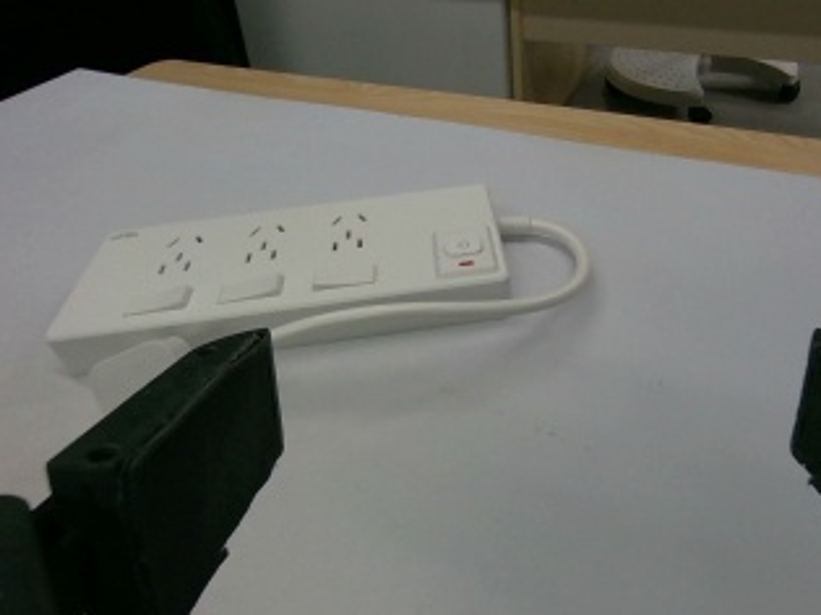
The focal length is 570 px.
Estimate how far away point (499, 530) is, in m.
0.20
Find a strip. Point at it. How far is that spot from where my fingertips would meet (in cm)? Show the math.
Where the fingertips would meet: pixel (528, 345), depth ≈ 11.2 cm
Strip: pixel (285, 267), depth ≈ 27.6 cm
Ahead = object depth - fingertip depth = 27.6 - 11.2 = 16.4 cm
Right of the fingertips ≈ -10.6 cm
Down from the fingertips ≈ -2.9 cm
Straight-line distance = sqrt(ahead^2 + right^2 + down^2) = sqrt(16.4^2 + (-10.6)^2 + (-2.9)^2) = 19.7 cm
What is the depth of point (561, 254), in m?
0.31
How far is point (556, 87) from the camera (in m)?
1.76
